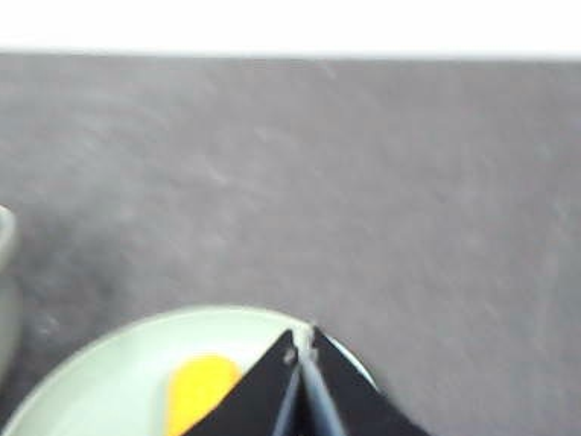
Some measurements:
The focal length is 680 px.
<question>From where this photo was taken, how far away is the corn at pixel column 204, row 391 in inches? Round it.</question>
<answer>around 14 in</answer>
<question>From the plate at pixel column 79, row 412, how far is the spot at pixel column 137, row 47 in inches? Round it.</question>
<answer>around 23 in</answer>
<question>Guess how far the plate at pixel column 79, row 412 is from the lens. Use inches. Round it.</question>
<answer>around 15 in</answer>
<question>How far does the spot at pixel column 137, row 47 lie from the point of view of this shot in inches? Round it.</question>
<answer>around 34 in</answer>
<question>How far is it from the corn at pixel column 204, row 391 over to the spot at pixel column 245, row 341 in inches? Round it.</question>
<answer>around 3 in</answer>
